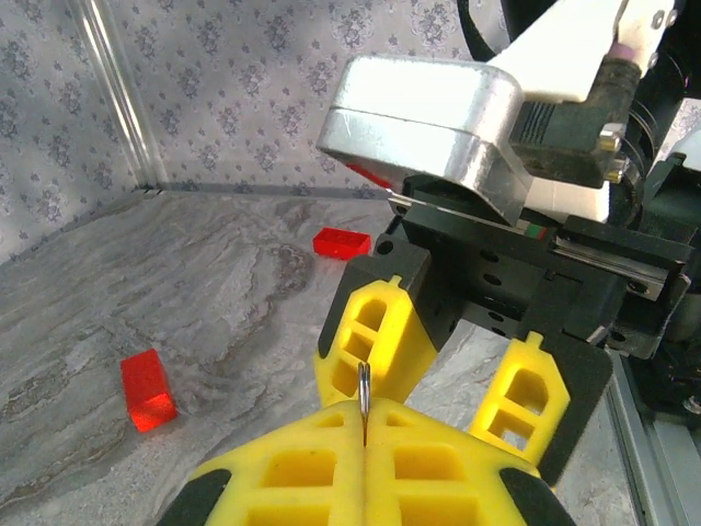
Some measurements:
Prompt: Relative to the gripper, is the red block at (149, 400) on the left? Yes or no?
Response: yes

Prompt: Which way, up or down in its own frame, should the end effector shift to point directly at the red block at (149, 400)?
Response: down

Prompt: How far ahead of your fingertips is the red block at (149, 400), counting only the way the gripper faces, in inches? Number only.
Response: 7.1

